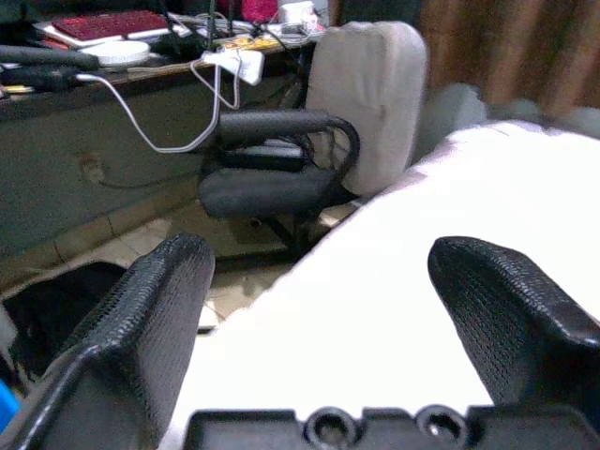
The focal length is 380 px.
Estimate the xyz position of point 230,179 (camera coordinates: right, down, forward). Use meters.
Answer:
(-0.161, -0.098, 0.905)

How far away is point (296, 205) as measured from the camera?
881 millimetres

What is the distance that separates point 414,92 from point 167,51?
20.59 inches

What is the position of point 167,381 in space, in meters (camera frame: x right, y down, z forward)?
(-0.025, 0.029, 0.073)

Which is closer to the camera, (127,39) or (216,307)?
(127,39)

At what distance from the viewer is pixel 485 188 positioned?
0.72 m

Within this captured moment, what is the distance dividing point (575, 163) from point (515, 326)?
2.976 feet

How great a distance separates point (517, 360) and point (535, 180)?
2.626 feet

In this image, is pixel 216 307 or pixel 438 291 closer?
pixel 438 291

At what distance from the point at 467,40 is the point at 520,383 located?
1.03 m

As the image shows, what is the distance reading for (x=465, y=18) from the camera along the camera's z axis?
883mm

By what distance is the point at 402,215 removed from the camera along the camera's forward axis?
656 millimetres

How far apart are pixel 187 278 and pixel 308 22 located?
1.21 meters

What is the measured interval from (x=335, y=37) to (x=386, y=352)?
71.8 centimetres

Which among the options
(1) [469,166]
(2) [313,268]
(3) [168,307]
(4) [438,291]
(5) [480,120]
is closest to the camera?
(3) [168,307]

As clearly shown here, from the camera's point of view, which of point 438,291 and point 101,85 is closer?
point 438,291

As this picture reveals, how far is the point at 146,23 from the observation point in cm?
92.7

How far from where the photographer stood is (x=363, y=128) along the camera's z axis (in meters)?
0.79

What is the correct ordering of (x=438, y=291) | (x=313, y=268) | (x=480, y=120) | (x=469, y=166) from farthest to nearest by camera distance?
(x=480, y=120), (x=469, y=166), (x=313, y=268), (x=438, y=291)

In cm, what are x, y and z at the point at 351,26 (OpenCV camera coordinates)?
(10.7, -41.3, 83.2)

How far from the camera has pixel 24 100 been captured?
591 millimetres

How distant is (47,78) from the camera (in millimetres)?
608

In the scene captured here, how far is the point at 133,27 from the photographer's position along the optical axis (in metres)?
0.90
